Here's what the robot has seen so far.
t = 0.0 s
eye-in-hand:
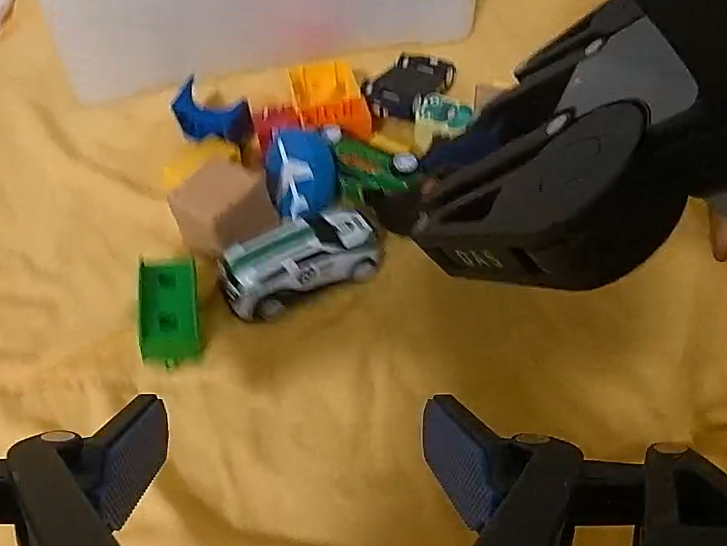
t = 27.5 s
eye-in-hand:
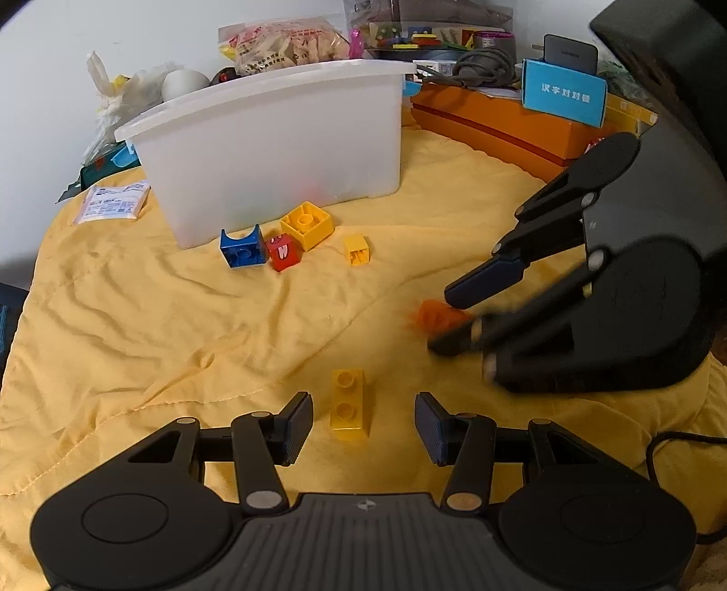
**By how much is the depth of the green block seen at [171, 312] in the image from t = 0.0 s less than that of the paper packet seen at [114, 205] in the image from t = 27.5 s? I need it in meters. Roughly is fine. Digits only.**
0.15

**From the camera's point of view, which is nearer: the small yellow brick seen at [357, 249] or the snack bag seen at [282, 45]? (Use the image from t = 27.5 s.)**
small yellow brick

